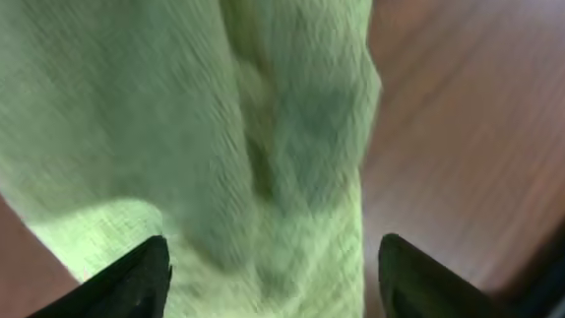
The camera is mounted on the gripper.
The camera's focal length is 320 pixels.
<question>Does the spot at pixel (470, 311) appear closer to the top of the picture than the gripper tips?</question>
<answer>no</answer>
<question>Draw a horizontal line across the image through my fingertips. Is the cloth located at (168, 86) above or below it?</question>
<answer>above</answer>
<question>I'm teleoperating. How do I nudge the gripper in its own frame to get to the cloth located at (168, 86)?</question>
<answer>left 1.1 inches, up 1.9 inches and forward 0.7 inches</answer>
